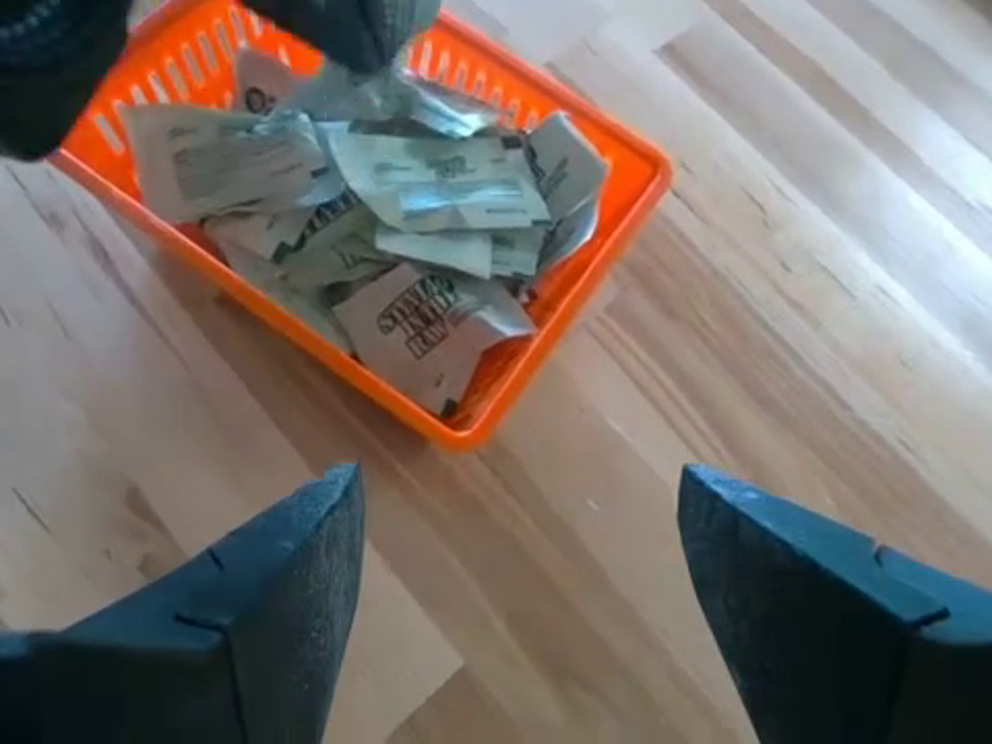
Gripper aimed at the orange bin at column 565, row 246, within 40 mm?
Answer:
yes
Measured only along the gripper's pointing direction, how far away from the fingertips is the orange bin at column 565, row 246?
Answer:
approximately 108 mm
